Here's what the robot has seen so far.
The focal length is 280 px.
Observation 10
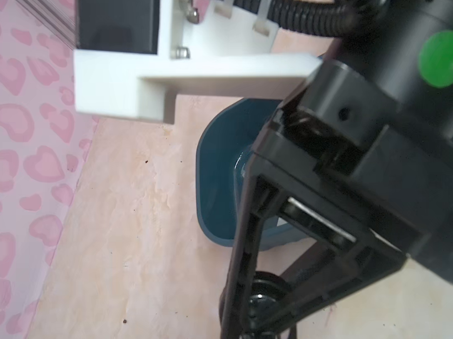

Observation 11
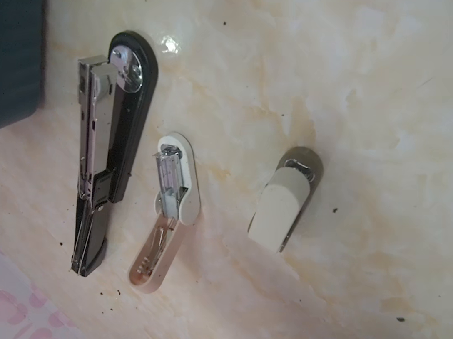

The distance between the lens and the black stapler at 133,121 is 0.221 m.
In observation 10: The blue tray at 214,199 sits 0.317 m from the camera.
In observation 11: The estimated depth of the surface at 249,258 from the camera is 0.233 m.
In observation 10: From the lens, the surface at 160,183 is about 0.460 m away.
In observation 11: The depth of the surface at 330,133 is 0.159 m.
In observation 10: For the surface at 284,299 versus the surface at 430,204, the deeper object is the surface at 284,299.
